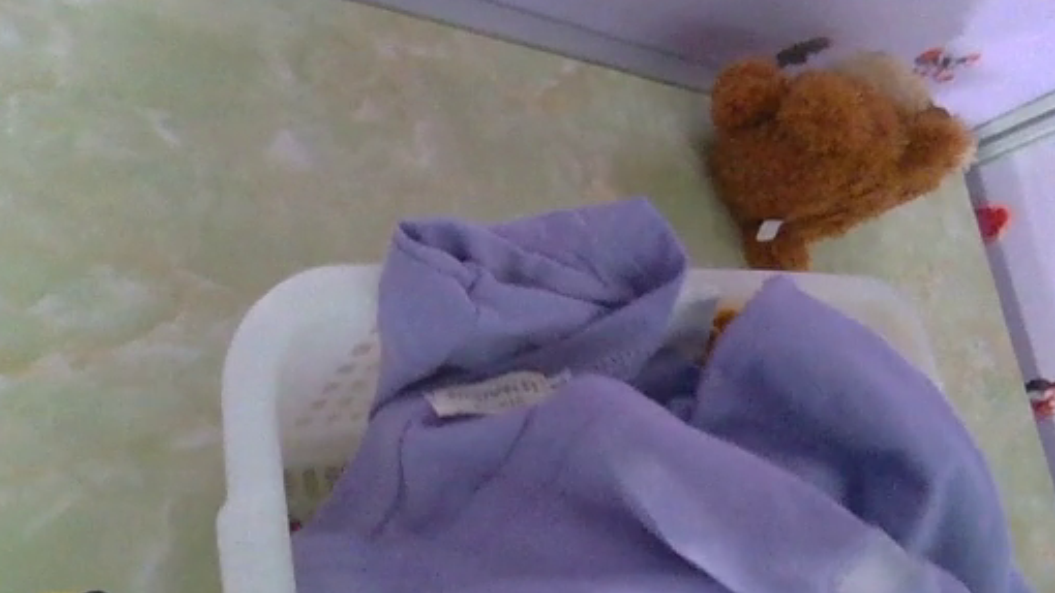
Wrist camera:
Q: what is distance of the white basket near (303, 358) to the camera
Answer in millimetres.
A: 228 millimetres
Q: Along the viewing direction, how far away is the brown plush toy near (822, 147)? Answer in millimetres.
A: 446 millimetres
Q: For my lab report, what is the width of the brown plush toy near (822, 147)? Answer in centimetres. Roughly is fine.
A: 15 centimetres
